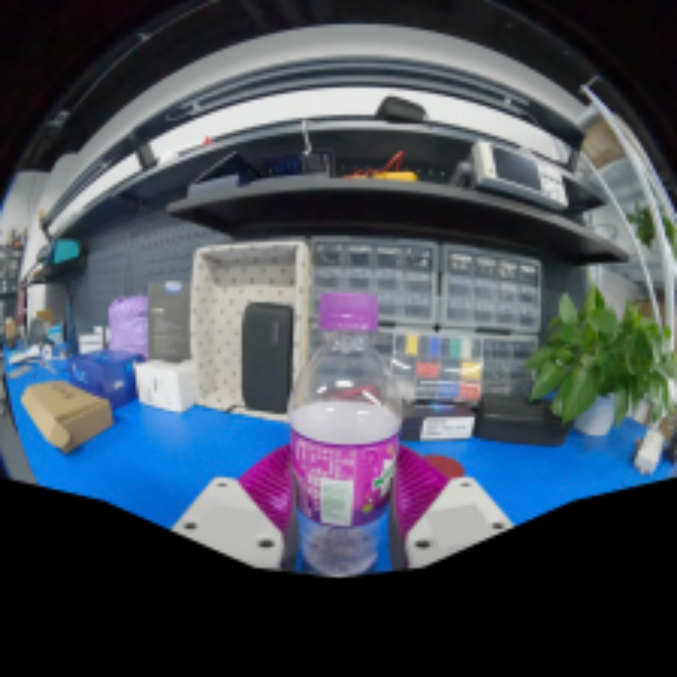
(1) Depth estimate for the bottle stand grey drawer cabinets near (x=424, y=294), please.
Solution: About 53.3 cm.
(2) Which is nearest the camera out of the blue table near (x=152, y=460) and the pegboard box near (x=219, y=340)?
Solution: The blue table.
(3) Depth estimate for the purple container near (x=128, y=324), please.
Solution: About 54.2 cm.
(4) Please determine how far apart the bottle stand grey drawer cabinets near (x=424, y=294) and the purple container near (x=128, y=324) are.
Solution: About 75.3 cm.
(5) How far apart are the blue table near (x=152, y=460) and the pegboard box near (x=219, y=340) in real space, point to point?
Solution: About 34.8 cm.
